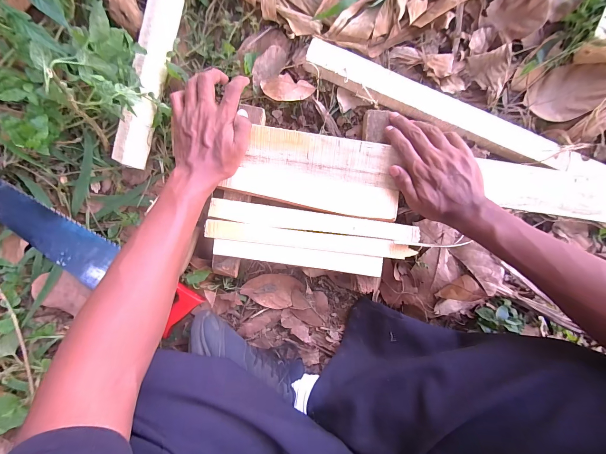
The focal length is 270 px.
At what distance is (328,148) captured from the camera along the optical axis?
37.7 centimetres

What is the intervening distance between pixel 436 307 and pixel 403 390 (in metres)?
0.139

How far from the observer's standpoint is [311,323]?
0.459m

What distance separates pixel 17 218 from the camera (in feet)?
1.295

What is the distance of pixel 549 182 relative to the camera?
36.7cm

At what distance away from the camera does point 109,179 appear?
1.399 ft

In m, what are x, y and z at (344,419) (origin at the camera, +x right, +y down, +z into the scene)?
(0.056, 0.263, 0.371)

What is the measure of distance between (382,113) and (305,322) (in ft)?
1.163

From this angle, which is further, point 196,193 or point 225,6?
point 225,6

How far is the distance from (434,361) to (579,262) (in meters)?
0.184

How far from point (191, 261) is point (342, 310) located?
10.44 inches

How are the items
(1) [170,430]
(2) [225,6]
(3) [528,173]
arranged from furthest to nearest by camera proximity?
(2) [225,6] > (3) [528,173] > (1) [170,430]

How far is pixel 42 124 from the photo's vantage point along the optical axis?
0.332 metres

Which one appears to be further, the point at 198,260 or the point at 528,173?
the point at 198,260

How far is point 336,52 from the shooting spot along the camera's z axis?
39.4 cm

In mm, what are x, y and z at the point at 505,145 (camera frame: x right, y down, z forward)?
(291, -117, 391)

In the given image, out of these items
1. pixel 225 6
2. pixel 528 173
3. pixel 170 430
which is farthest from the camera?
pixel 225 6

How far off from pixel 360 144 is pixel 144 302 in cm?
31.5

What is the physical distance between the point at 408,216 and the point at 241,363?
0.341 meters

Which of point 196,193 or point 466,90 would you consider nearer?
point 196,193

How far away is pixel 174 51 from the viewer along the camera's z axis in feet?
1.291

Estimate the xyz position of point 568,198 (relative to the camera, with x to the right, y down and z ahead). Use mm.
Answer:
(370, -39, 378)

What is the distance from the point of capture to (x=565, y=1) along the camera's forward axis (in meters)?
0.373
